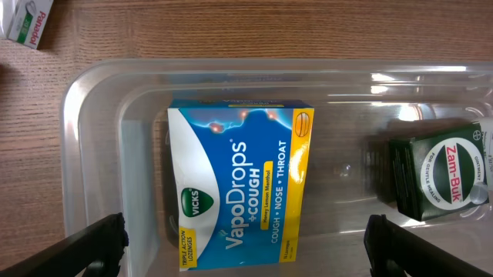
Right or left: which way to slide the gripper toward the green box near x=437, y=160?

right

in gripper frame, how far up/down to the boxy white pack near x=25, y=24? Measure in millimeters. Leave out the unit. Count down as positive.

-69

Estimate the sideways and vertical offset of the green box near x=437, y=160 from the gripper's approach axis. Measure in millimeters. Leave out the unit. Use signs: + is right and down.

(143, 24)

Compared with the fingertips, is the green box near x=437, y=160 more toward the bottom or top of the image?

top

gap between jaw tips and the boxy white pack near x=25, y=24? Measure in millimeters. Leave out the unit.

181

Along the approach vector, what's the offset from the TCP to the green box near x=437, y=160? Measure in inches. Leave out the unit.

3.5

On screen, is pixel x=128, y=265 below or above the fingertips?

below

